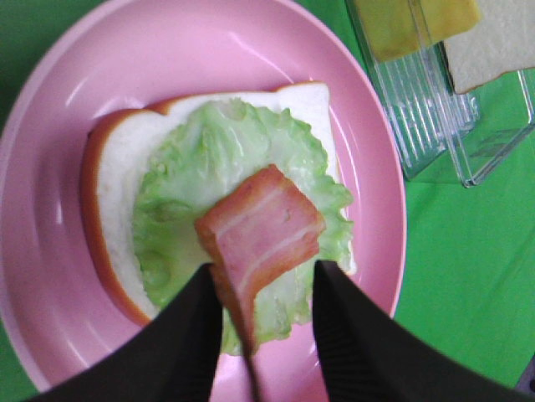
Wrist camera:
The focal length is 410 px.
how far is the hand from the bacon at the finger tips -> 5.0cm
